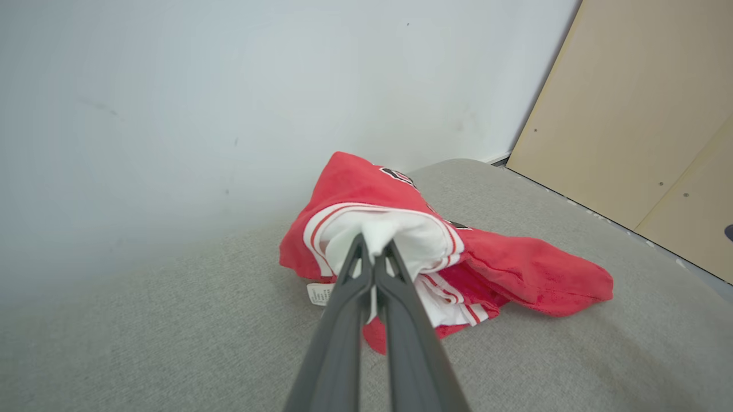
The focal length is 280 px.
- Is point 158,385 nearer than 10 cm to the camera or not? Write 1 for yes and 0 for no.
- 0
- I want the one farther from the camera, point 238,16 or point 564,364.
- point 238,16
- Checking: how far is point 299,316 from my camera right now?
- ~23.5 cm
